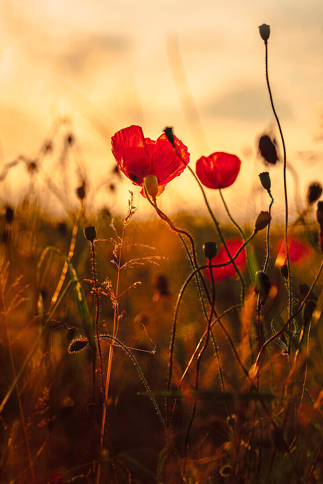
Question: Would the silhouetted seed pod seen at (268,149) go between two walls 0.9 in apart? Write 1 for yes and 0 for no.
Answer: 1

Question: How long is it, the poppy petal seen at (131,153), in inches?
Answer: 1.8 in

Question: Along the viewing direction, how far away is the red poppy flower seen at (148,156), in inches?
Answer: 19.7 in

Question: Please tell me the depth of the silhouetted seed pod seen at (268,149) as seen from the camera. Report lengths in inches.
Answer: 18.5 in

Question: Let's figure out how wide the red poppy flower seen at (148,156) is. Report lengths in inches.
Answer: 2.4 in

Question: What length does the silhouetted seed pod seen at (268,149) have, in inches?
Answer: 0.9 in

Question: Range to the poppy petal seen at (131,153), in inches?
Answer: 19.6 in

